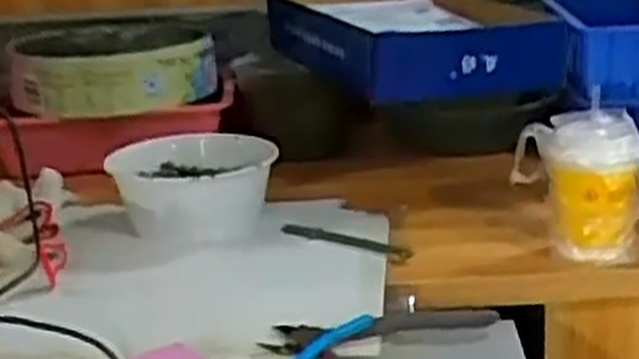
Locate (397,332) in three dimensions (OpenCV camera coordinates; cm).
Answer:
(6.2, 12.0, 75.0)

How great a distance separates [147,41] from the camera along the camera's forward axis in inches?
59.13

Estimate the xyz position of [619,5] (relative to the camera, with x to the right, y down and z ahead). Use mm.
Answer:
(414, -240, 1309)

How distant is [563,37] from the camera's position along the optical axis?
3.472 feet

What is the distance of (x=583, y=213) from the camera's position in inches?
32.64

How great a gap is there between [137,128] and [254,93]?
0.159 meters

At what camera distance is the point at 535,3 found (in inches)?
52.09

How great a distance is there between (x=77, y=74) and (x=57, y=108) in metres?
0.082

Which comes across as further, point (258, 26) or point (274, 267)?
point (258, 26)

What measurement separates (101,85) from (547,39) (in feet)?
1.729

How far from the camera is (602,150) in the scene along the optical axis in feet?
2.650

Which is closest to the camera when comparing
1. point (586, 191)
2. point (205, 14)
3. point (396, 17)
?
point (586, 191)

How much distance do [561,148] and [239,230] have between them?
0.335 meters

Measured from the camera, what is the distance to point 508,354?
77.0 cm

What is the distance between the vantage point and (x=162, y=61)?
3.847ft

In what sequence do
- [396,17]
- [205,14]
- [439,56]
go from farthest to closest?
[205,14] → [396,17] → [439,56]

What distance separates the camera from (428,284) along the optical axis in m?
0.839

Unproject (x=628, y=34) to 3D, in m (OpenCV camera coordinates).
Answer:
(0.353, -0.165, 1.082)

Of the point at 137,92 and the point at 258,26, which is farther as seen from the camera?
the point at 258,26

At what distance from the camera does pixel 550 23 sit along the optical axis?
1.045m

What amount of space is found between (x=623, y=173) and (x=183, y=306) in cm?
39.3

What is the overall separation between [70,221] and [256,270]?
25.7 centimetres

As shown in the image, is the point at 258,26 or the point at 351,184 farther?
the point at 258,26
